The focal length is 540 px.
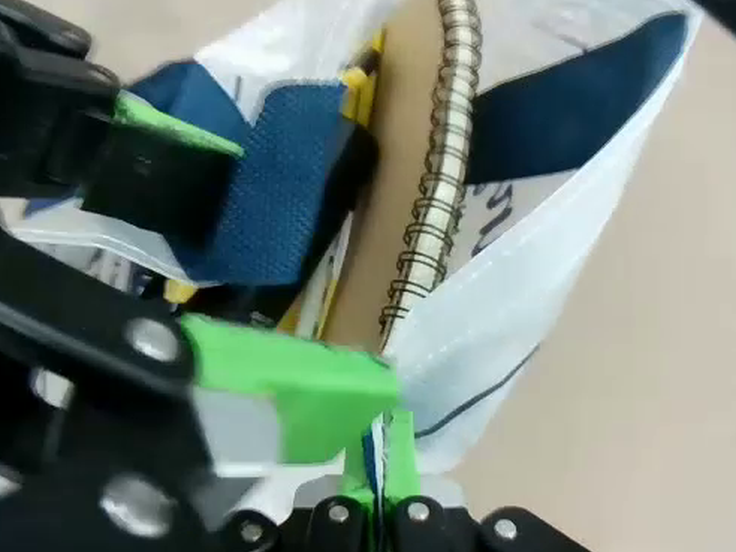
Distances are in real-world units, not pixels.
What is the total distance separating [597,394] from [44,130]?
1.281ft

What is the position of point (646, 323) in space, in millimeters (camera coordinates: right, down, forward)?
(218, 36, 384)

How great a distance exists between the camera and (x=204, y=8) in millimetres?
321

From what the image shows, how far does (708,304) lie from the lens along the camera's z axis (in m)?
0.40

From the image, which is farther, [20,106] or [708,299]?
[708,299]

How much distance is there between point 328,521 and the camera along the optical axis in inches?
3.70

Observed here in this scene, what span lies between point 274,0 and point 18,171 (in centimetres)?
28.5

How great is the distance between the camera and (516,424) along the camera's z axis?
367mm

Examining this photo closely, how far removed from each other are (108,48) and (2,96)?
0.27 metres

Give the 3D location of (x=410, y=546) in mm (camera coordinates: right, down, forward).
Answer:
(7, 46, 83)

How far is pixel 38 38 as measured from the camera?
0.10 m

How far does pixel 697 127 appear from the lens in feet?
1.27

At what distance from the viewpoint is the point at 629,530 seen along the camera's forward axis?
15.28 inches

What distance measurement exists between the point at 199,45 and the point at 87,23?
0.08m

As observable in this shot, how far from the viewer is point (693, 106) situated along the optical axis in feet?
1.26

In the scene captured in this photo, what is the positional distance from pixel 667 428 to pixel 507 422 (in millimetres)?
152

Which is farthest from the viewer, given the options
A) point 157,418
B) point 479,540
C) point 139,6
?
point 139,6

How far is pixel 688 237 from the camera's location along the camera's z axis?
391 millimetres

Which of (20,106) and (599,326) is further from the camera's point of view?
(599,326)

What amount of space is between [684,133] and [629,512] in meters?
0.32

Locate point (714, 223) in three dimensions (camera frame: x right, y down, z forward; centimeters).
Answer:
(29.5, -4.7, 39.6)

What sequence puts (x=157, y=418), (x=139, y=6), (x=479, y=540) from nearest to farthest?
(x=157, y=418)
(x=479, y=540)
(x=139, y=6)

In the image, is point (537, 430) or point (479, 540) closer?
point (479, 540)
